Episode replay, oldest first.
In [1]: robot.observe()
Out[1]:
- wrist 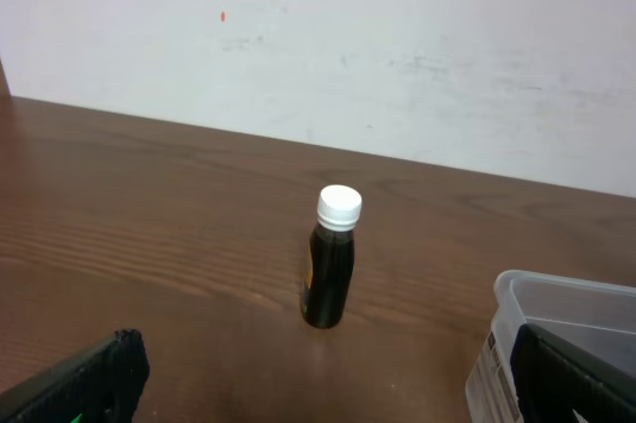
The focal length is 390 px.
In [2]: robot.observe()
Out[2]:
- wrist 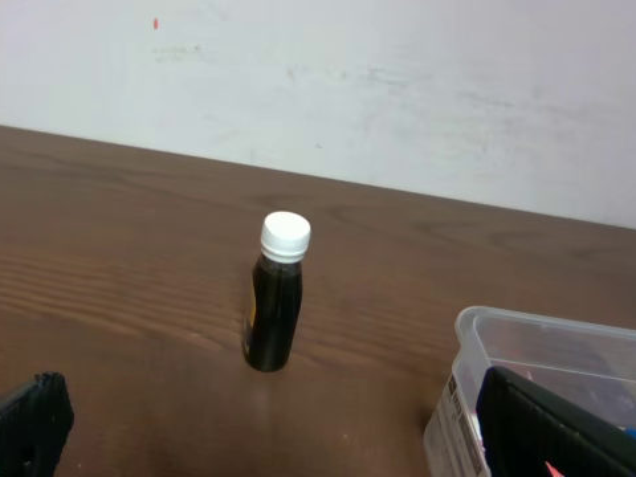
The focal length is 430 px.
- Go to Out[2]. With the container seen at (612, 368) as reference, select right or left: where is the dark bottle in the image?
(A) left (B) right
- A
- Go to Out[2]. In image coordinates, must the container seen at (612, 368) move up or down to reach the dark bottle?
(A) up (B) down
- A
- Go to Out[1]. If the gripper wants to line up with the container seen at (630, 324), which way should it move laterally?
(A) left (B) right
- B
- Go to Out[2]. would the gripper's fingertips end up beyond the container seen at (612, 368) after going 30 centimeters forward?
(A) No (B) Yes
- B
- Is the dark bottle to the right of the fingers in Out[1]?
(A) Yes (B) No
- A
